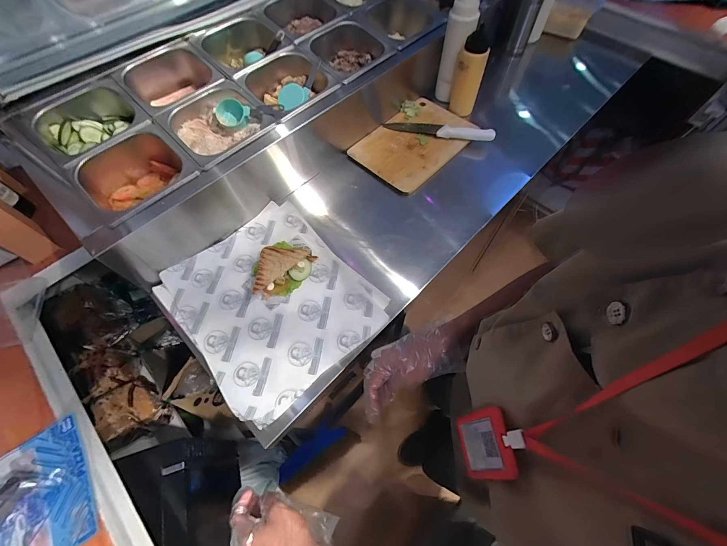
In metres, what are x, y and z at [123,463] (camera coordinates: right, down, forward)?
(-0.412, 0.328, 0.540)

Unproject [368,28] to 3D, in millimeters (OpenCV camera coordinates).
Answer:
(14, -604, 775)

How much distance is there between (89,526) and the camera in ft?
1.25

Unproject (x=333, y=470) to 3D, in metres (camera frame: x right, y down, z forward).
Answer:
(-0.111, 0.733, 1.167)

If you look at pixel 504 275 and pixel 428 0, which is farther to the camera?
pixel 504 275

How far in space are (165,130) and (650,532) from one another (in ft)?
2.61

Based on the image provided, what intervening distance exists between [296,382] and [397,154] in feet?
1.85

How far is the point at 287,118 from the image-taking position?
2.060ft

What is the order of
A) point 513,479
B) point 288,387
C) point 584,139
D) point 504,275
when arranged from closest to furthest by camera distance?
point 513,479, point 288,387, point 584,139, point 504,275

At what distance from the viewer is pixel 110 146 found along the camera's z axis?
575 millimetres

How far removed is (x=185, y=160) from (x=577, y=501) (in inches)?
27.61

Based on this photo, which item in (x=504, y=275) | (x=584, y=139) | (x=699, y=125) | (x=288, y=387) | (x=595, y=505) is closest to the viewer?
(x=595, y=505)

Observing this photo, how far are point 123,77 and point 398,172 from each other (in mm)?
593

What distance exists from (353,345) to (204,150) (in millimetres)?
467

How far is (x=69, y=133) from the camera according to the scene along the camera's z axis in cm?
60.8

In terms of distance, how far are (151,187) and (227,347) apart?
0.35 metres

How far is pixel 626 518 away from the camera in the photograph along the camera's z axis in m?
0.20

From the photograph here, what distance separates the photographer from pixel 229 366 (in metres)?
0.54

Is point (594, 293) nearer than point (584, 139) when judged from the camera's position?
Yes

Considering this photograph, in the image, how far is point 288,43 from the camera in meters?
0.72

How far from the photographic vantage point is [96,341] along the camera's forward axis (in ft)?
2.79

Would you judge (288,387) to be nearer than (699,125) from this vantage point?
Yes

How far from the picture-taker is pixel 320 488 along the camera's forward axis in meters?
1.13
